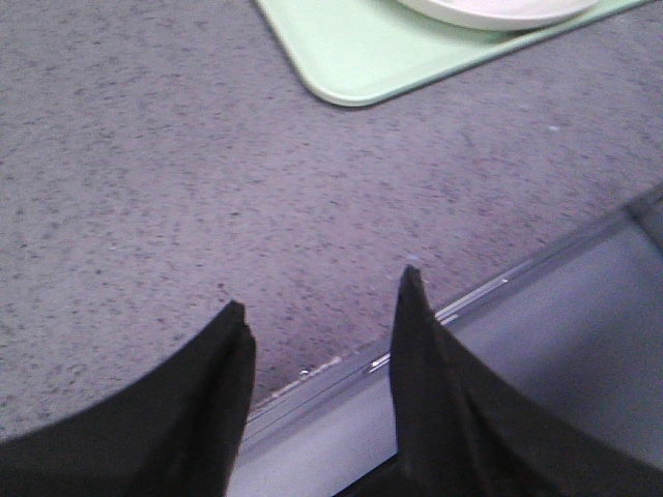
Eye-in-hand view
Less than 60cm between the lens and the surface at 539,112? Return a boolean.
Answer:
True
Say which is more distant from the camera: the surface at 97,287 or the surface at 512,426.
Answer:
surface at 97,287
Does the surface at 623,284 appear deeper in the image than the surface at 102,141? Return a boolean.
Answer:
True
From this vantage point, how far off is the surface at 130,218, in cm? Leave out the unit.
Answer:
27.0
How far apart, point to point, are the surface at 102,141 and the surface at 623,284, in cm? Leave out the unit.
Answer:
121.4
